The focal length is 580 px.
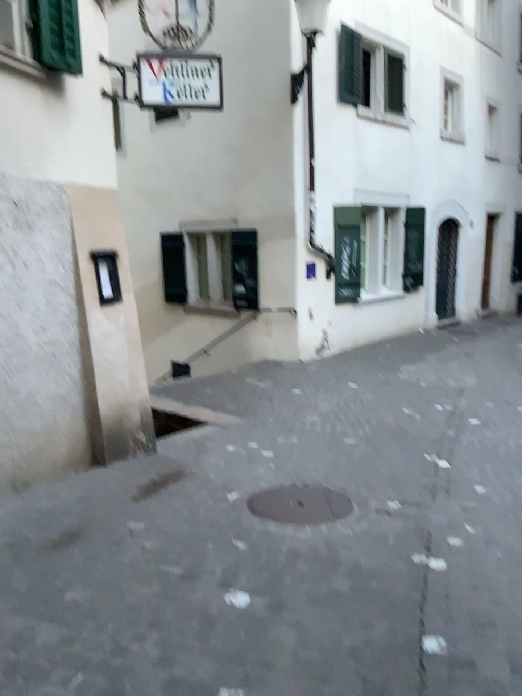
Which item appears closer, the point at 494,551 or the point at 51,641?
the point at 51,641

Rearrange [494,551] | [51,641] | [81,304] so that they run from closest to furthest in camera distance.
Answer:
[51,641]
[494,551]
[81,304]

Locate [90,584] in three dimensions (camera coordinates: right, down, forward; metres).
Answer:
(-0.79, 1.13, 2.69)

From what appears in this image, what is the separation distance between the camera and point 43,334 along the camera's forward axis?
159 inches

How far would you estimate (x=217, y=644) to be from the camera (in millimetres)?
2238

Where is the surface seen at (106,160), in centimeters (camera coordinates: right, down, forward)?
(-131, -153, 492)

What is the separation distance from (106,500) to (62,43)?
3.11 meters

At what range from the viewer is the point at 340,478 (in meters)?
4.45

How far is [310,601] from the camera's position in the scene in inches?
103

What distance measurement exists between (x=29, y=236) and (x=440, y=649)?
3366 millimetres

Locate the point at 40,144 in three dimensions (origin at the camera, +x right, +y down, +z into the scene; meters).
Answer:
(-1.51, -1.35, 3.97)

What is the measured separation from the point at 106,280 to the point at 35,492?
1799mm

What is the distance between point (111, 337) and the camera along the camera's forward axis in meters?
4.84

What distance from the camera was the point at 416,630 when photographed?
242cm

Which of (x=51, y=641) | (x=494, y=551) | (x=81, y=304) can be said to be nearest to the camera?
(x=51, y=641)

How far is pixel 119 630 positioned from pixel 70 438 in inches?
90.0

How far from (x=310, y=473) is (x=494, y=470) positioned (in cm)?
149

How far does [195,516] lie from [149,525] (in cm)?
31

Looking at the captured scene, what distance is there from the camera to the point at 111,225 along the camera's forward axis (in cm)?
494

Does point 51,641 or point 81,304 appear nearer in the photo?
point 51,641

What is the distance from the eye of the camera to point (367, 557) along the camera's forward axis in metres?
3.12

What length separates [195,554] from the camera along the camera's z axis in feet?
10.1
